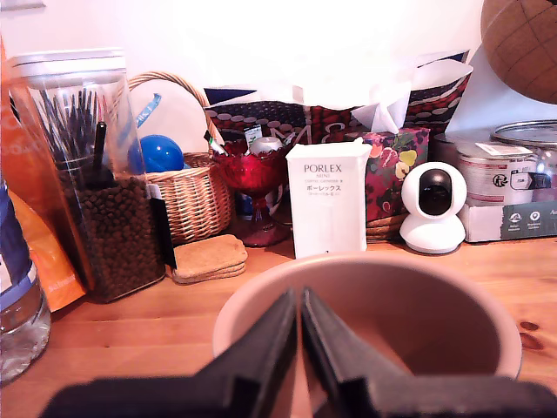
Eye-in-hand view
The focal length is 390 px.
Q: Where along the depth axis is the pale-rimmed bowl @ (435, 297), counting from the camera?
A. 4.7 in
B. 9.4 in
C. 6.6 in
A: B
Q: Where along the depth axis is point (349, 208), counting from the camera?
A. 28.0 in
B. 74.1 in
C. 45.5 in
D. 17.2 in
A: D
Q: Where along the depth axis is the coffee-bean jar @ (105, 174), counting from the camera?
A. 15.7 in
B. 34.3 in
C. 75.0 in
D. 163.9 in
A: A
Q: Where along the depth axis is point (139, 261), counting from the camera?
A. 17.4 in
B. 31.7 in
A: A
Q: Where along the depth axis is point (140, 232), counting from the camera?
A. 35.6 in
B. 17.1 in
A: B
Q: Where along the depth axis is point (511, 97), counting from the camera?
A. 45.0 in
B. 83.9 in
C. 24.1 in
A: C
